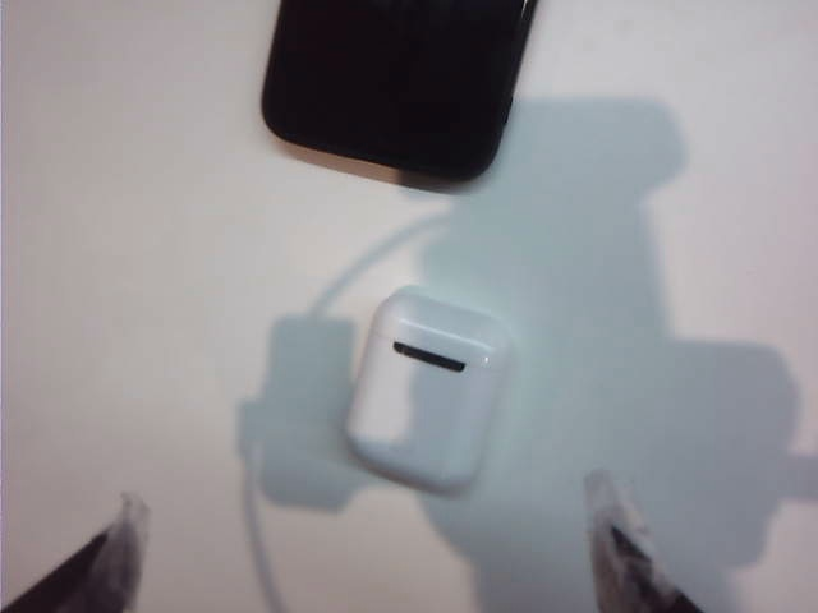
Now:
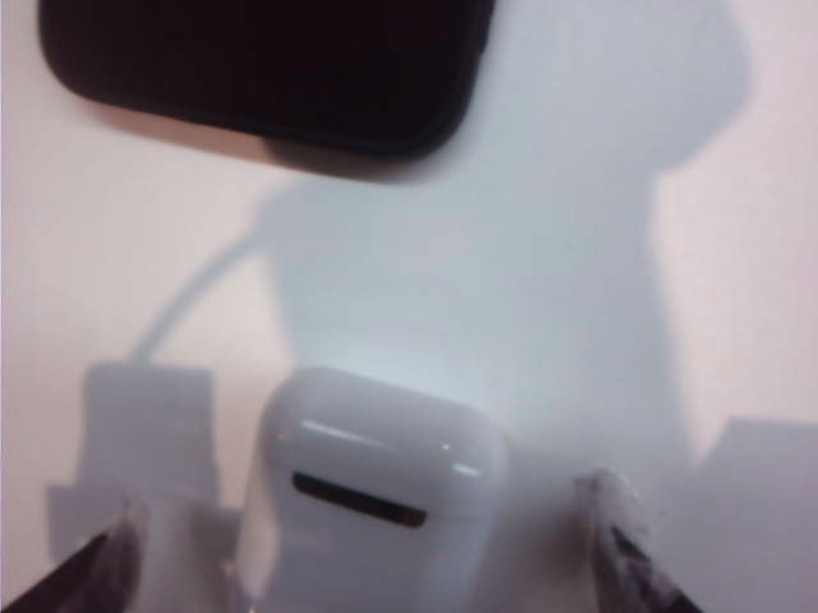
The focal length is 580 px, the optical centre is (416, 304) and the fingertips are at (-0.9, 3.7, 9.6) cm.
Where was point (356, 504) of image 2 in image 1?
[426, 361]
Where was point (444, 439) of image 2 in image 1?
[475, 328]
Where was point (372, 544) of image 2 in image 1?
[433, 383]
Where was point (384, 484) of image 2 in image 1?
[441, 349]
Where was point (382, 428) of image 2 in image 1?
[442, 322]
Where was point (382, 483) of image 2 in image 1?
[441, 348]
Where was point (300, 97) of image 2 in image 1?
[409, 144]
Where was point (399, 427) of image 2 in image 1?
[451, 321]
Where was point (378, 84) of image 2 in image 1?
[451, 138]
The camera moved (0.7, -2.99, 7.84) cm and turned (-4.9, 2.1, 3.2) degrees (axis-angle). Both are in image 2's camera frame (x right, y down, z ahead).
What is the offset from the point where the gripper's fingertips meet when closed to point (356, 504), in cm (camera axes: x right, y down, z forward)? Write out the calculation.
In image 1: (426, 361)
Lens distortion: small
Corrected for the turn = (426, 361) rotated by (4.9, -2.1, -3.2) degrees = (407, 311)
Parallax in y = 311 - 504 = -193 px
Pixels from centre = 311 - 304 = 7 px
Depth = (focal length * move down - pixels from centre * move ahead) / parallax = (580 * (-2.99) - 7 * 7.84) / (-193) = (-1734.2 - 54.88) / (-193) = -1789.08 / (-193) = 9.3 cm
Right of the camera = (x - centre x) * depth / focal length = (356 - 416) * 9.3 / 580 = -1.0 cm
Down from the camera = (y - centre y) * depth / focal length = (504 - 304) * 9.3 / 580 = 3.2 cm
From the fingertips = (right, down, depth) - fingertips = (-1.0, 3.2, 9.3) - (-0.9, 3.7, 9.6) = (-0.1, -0.5, -0.3) cm
Between the fingers? yes
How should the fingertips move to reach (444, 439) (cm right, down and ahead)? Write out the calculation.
In image 1: (475, 328)
Lens distortion: small
Corrected for the turn = (475, 328) rotated by (4.9, -2.1, -3.2) degrees = (453, 276)
Parallax in y = 276 - 439 = -163 px
Pixels from centre = 276 - 304 = -28 px
Depth = (focal length * move down - pixels from centre * move ahead) / parallax = (580 * (-2.99) - (-28) * 7.84) / (-163) = (-1734.2 - (-219.52)) / (-163) = -1514.68 / (-163) = 9.3 cm
Right of the camera = (x - centre x) * depth / focal length = (444 - 416) * 9.3 / 580 = 0.4 cm
Down from the camera = (y - centre y) * depth / focal length = (439 - 304) * 9.3 / 580 = 2.2 cm
From the fingertips = (right, down, depth) - fingertips = (0.4, 2.2, 9.3) - (-0.9, 3.7, 9.6) = (1.3, -1.5, -0.3) cm
Between the fingers? maybe
